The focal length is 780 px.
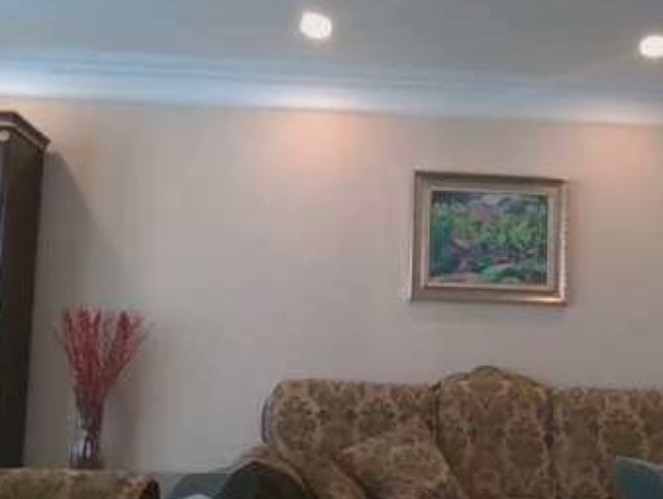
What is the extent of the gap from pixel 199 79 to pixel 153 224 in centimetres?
71.3

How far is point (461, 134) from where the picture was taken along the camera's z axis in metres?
3.703

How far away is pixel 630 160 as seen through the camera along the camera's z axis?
3684 millimetres

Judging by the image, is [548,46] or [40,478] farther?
[548,46]

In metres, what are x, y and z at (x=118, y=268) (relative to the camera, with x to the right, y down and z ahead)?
(-0.954, 0.091, 3.580)

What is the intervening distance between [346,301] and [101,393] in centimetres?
113.4

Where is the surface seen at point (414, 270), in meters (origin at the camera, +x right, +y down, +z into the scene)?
(0.389, 0.101, 3.578)

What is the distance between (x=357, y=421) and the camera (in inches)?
125.14

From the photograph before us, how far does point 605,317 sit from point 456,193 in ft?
3.011

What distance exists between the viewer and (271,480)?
2529 mm

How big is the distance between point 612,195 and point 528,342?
832 mm

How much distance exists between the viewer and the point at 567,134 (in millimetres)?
3705

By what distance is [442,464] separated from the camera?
304.5cm

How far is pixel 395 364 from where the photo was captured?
3.514 meters

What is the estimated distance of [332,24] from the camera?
3.289 m

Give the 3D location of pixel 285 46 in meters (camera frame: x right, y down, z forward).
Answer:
(-0.200, -0.900, 3.540)

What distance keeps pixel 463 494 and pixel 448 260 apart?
1.079 m

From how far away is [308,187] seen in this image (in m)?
3.654

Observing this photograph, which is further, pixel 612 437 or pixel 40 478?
pixel 612 437

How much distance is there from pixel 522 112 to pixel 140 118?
1.805 m
